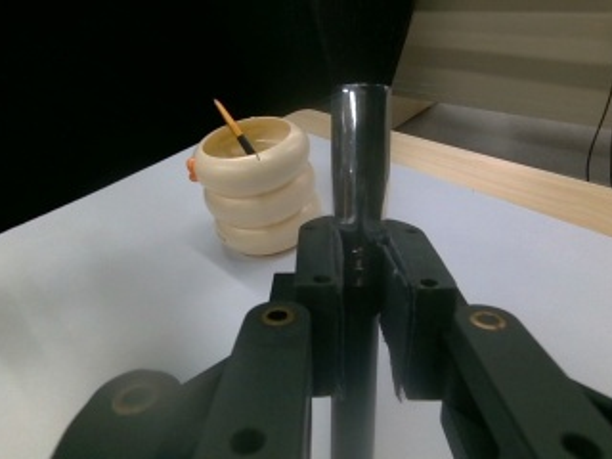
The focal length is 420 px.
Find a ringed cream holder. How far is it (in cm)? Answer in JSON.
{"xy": [261, 196], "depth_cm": 33.6}
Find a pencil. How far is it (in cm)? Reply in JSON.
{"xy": [243, 140], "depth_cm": 37.6}
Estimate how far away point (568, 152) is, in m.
1.485
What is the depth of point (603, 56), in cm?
117.6
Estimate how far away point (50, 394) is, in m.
0.292
